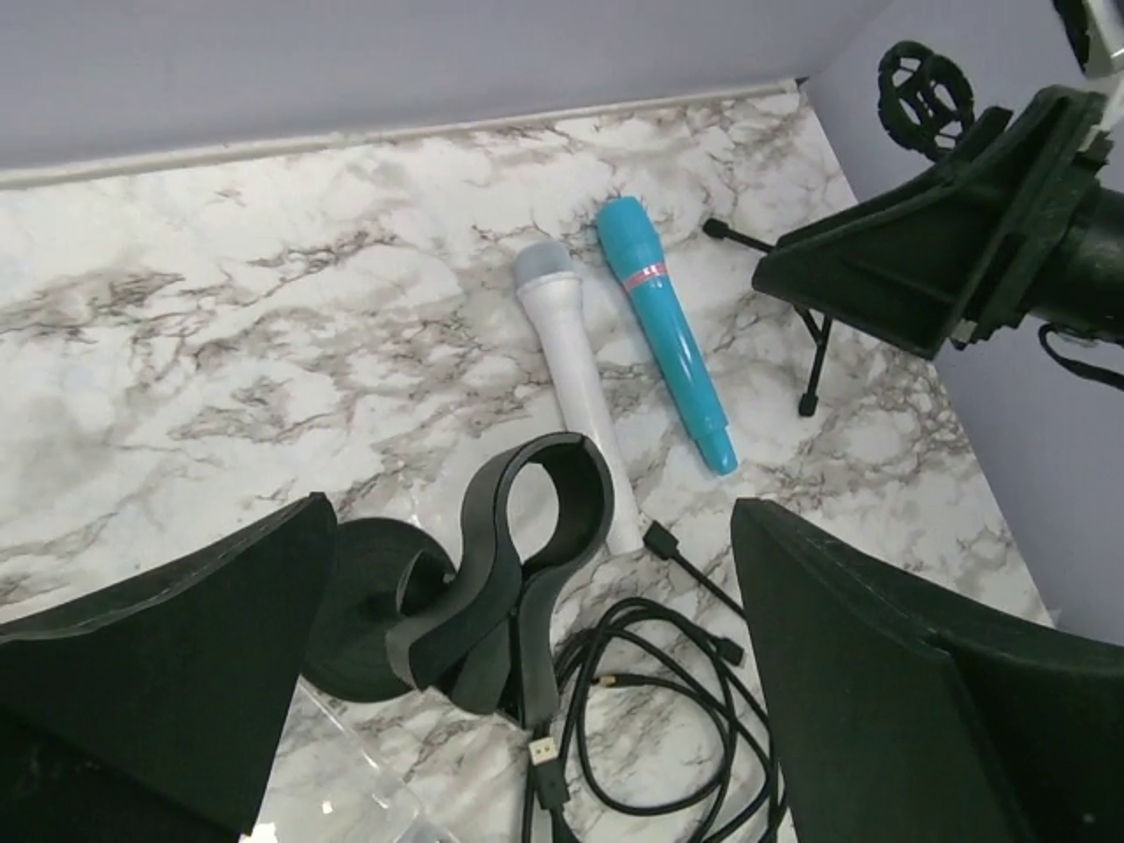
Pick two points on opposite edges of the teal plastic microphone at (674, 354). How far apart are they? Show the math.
True size ≈ 23.4 cm
Edge pixels: (613, 200), (722, 472)
Size in pixels = √((722 − 613)² + (472 − 200)²) = 293 px
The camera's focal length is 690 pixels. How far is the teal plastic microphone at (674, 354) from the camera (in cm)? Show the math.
Depth = focal length × true size / size in pixels = 690 × 23.4 / 293 = 55.1 cm
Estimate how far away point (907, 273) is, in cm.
27.5
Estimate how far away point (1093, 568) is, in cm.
71.8
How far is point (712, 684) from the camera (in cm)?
52.0
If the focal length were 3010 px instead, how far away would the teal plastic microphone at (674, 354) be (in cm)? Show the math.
Depth = focal length × true size / size in pixels = 3010 × 23.4 / 293 = 240.4 cm
